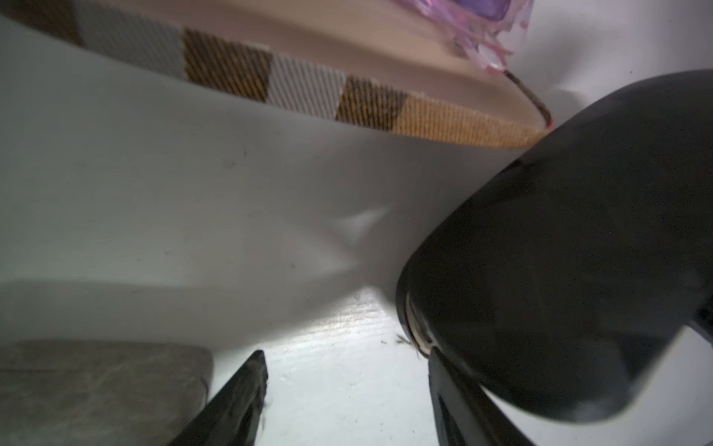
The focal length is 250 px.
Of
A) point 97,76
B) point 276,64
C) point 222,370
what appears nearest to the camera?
point 276,64

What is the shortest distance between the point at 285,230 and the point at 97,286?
0.069m

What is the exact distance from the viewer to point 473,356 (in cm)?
7.5

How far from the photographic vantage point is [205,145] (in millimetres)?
94

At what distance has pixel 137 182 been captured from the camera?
8.9 cm

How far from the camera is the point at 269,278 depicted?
10.8 centimetres

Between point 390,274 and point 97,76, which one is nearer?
point 97,76

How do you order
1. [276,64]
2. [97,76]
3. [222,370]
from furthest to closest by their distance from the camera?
[222,370] > [97,76] > [276,64]

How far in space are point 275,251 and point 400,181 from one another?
65 mm

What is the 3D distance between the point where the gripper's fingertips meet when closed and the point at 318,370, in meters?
0.036

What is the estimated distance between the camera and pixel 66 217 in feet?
0.278

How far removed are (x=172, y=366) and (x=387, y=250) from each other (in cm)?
10.0

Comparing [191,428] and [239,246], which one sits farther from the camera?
[239,246]

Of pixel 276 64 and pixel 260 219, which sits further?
pixel 260 219

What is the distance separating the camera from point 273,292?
4.32 inches

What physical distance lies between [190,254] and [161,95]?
5.5 cm

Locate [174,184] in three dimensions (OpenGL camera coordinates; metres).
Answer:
(-0.066, 0.012, -0.093)

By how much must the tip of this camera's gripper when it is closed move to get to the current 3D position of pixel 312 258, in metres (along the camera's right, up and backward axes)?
(-0.018, 0.034, -0.017)

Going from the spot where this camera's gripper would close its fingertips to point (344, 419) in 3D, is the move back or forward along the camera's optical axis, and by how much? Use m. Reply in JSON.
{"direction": "forward", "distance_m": 0.034}

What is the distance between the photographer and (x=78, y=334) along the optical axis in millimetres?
91

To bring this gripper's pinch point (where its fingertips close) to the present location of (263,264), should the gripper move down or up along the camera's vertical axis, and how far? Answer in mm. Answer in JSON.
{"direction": "up", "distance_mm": 33}

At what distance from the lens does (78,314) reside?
90 mm

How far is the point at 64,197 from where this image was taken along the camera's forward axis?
84mm

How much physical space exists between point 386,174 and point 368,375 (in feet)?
0.317

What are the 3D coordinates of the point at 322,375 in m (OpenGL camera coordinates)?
(-0.015, -0.071, -0.122)

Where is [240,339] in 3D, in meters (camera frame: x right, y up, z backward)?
(-0.049, -0.048, -0.108)

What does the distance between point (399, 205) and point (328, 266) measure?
0.044m
